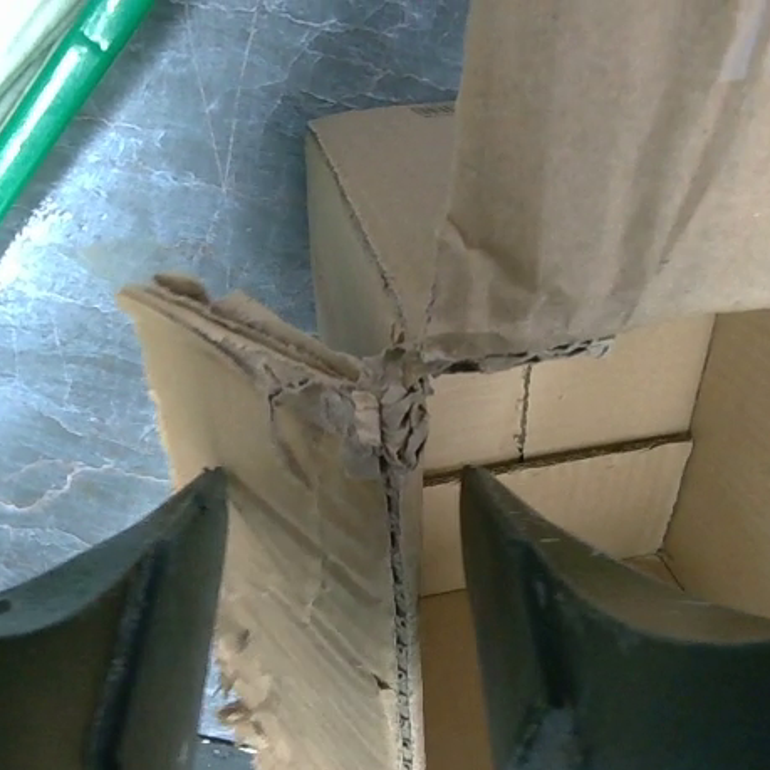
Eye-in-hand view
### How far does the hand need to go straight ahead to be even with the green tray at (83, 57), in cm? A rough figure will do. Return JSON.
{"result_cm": 9}

